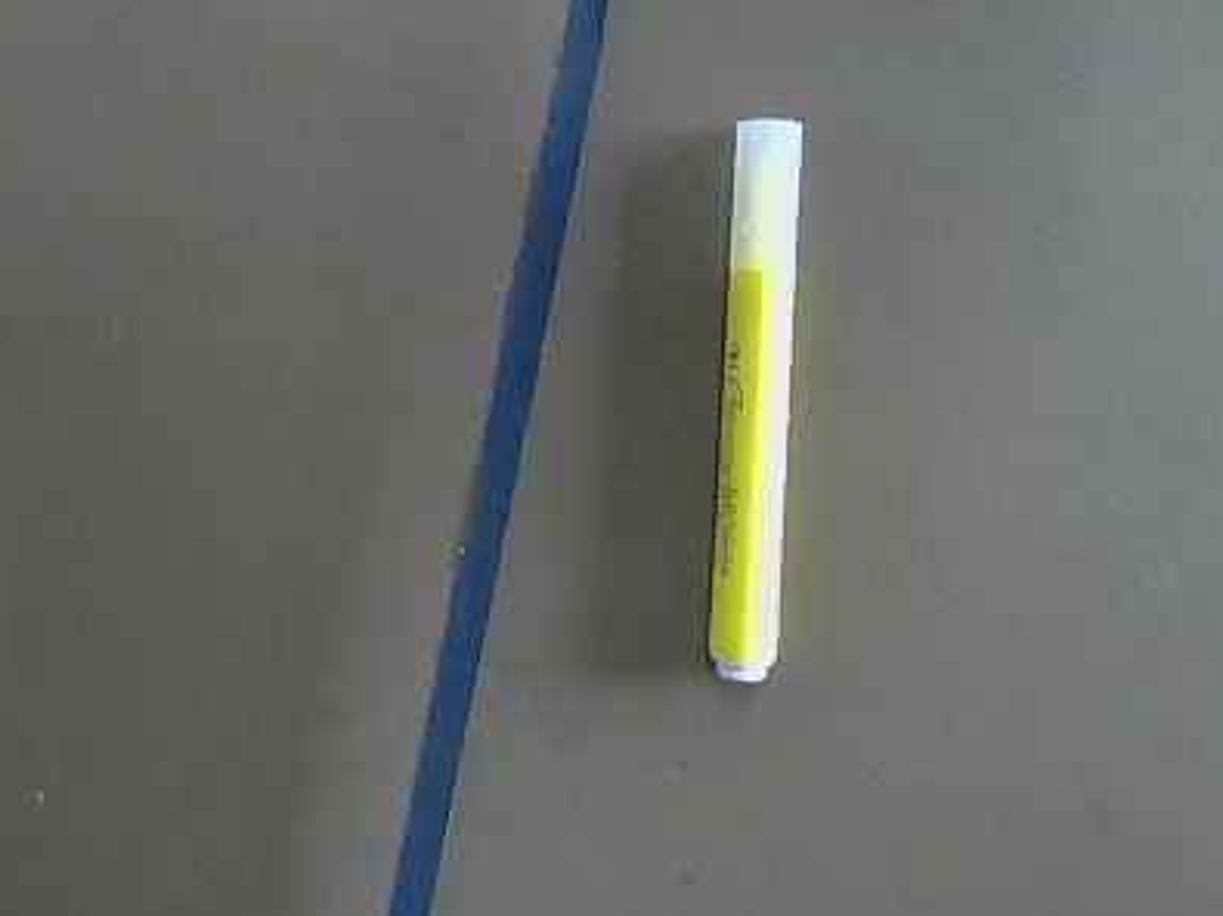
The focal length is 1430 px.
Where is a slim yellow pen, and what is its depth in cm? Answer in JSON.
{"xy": [753, 403], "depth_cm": 34.2}
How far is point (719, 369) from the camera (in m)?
0.352
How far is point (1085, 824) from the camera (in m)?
0.348
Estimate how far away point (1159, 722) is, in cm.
34.8
